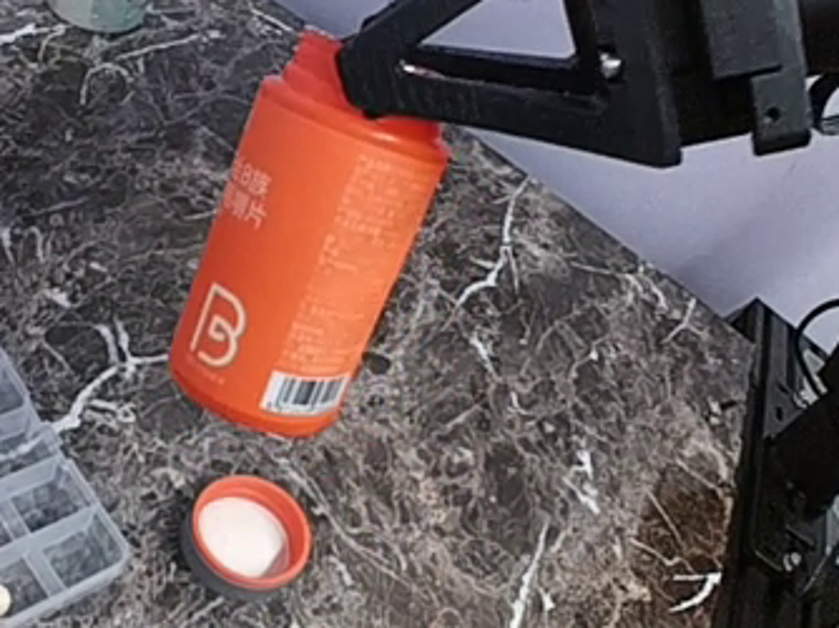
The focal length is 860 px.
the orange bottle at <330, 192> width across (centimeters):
4.9
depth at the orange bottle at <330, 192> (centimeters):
20.6
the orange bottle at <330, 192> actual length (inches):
3.4
